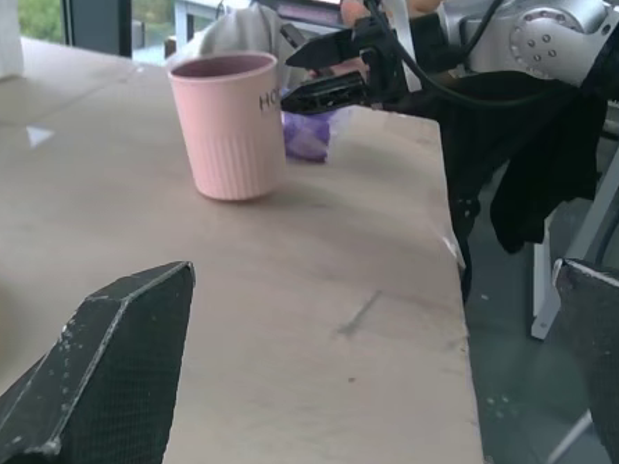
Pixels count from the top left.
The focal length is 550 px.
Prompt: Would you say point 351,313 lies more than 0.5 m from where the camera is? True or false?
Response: False.

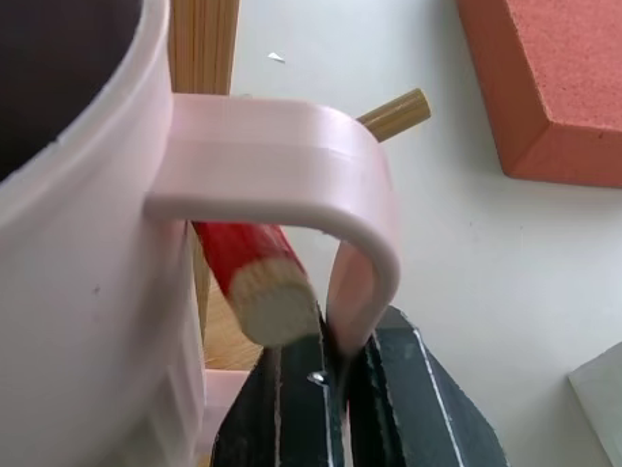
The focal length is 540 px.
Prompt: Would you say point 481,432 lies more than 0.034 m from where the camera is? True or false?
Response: True.

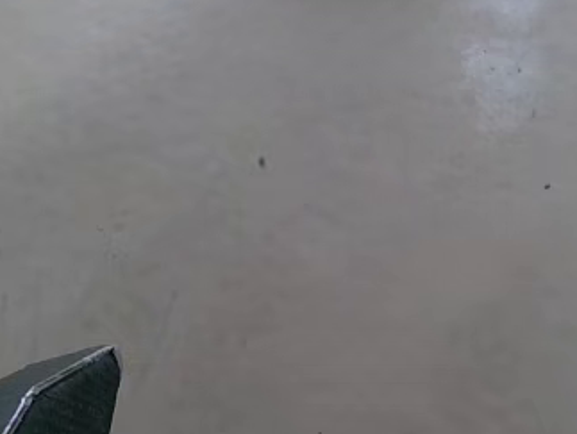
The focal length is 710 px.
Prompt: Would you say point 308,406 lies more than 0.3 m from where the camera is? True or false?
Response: False.

